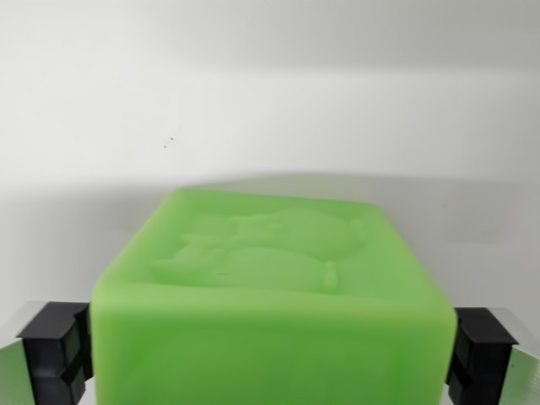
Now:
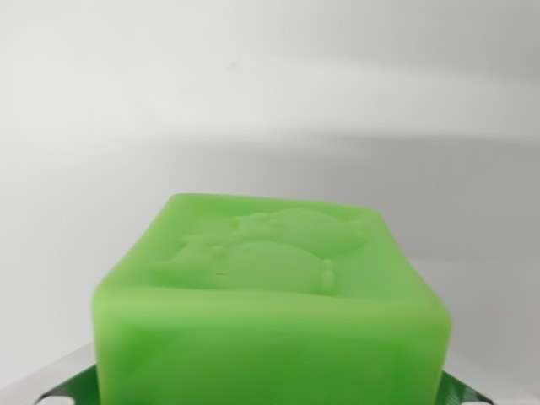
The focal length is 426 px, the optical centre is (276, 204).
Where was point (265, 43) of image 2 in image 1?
[217, 98]
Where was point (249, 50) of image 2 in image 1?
[191, 112]
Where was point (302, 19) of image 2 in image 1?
[277, 51]
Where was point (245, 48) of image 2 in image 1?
[184, 110]
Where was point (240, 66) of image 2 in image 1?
[180, 140]
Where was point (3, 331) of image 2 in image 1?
out of view
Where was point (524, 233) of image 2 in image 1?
out of view
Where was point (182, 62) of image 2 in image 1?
[81, 144]
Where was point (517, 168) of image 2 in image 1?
out of view
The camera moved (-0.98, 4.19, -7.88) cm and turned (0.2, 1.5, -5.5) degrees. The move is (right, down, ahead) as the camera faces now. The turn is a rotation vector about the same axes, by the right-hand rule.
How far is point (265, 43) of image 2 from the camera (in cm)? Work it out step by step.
Match in image 1: (217, 98)
Lens distortion: small
With the camera's turn undone = (217, 98) rotated by (-0.2, -1.5, 5.5) degrees = (216, 93)
Disparity in y = 93 - 43 = 50 px
Pixels from centre = 93 - 204 = -111 px
Depth = (focal length · move down - pixels from centre · move ahead) / disparity = (426 · 4.19 - (-111) · (-7.88)) / 50 = (1784.94 - 874.68) / 50 = 910.26 / 50 = 18.2 cm
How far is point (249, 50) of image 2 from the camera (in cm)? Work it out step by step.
Match in image 1: (191, 112)
Lens distortion: small
With the camera's turn undone = (191, 112) rotated by (-0.2, -1.5, 5.5) degrees = (189, 105)
Disparity in x = 189 - 249 = -60 px
Pixels from centre = 189 - 276 = -87 px
Depth = (focal length · move right - pixels from centre · move ahead) / disparity = (426 · (-0.98) - (-87) · (-7.88)) / (-60) = (-417.48 - 685.56) / (-60) = -1103.04 / (-60) = 18.4 cm
